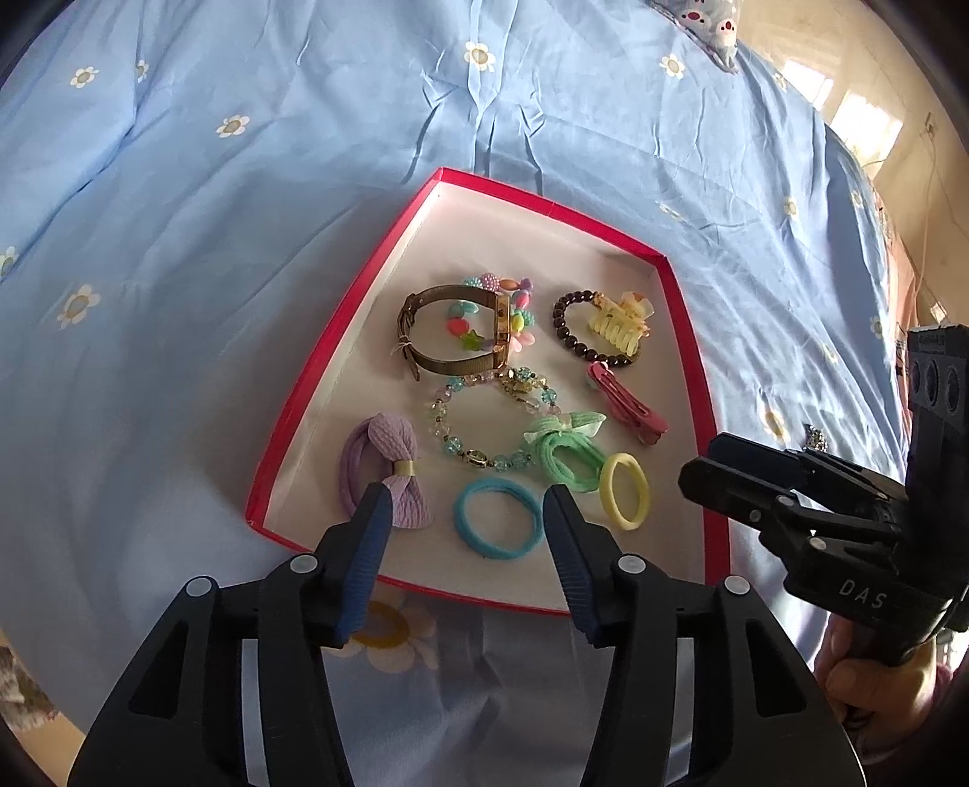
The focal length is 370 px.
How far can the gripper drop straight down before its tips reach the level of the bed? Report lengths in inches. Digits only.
1.4
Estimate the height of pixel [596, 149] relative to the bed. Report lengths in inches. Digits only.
0.7
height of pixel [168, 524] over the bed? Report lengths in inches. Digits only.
1.0
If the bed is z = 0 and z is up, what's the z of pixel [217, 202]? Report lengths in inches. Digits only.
0.0
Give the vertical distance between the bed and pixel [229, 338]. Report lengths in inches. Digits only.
1.0
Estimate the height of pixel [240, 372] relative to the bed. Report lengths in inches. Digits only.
0.9
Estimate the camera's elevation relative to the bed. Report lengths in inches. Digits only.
6.5
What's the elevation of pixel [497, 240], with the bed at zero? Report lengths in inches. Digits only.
0.0
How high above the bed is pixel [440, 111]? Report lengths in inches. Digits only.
0.9
